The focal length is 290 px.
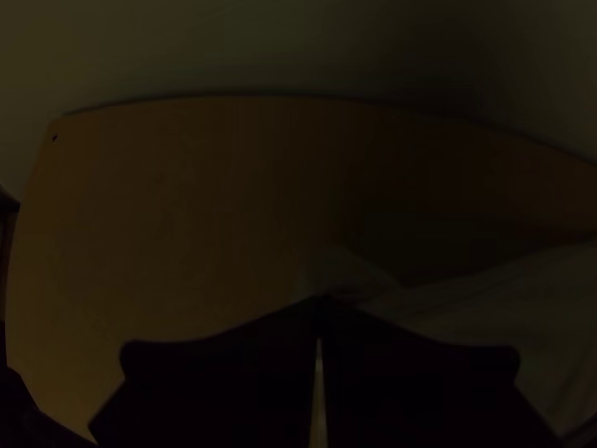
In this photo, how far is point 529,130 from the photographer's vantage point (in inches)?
9.54

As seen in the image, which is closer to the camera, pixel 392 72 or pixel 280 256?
pixel 280 256

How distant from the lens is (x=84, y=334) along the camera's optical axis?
0.151 metres

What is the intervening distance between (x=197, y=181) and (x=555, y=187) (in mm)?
341

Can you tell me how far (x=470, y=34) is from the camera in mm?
161

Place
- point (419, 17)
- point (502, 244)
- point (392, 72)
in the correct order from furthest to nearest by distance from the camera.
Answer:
point (392, 72), point (502, 244), point (419, 17)

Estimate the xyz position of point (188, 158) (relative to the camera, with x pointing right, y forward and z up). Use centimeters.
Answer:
(-8.1, 19.6, 4.7)

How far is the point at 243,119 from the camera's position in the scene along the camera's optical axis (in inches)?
8.19

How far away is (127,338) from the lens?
154mm

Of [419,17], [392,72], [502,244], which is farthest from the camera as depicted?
[392,72]

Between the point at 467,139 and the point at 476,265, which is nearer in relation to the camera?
the point at 476,265

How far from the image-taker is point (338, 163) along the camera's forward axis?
0.200 meters

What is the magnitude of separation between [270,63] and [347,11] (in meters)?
0.078

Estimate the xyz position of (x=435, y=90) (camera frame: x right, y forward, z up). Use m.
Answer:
(0.128, 0.229, 0.128)

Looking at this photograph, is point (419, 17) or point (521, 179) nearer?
point (419, 17)

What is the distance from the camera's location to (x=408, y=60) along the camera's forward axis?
0.201m

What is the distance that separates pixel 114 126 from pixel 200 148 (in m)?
0.096

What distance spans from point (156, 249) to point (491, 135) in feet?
0.986

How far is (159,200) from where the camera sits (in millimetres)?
184

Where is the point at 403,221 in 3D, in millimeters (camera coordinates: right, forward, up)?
(72, 188, 2)

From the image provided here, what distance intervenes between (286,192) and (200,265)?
2.92 inches

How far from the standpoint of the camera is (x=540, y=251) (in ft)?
0.610

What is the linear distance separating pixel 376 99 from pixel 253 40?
0.123m
